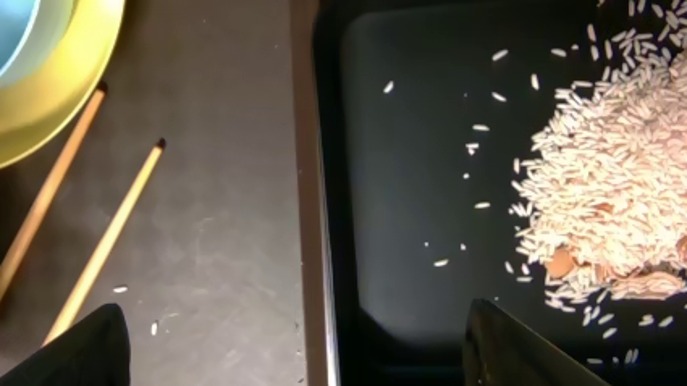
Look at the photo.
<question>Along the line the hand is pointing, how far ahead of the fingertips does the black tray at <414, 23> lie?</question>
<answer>About 15.8cm.</answer>
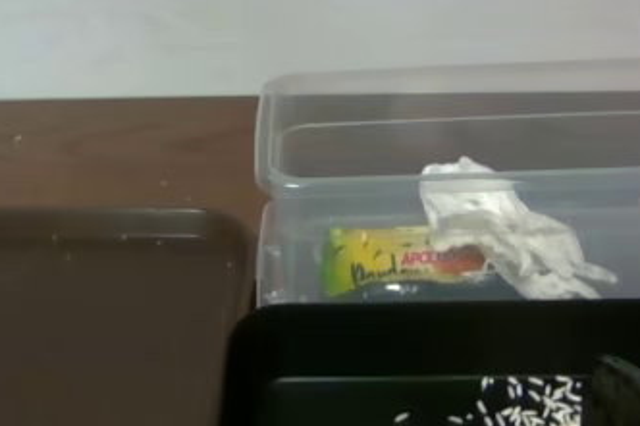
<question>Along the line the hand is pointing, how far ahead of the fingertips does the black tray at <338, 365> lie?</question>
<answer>About 17.1cm.</answer>
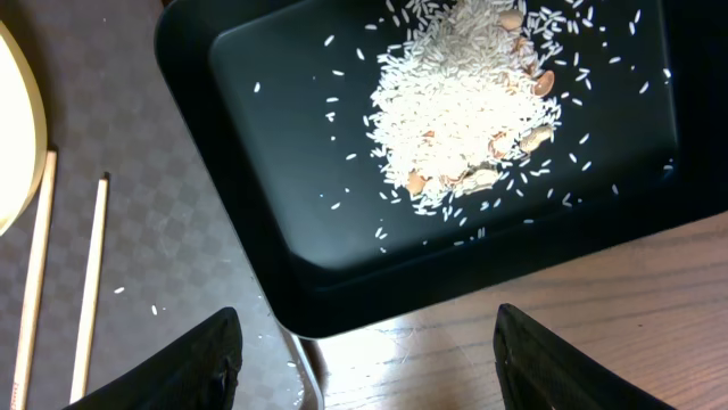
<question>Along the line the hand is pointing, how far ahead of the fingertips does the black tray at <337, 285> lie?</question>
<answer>About 12.7cm.</answer>
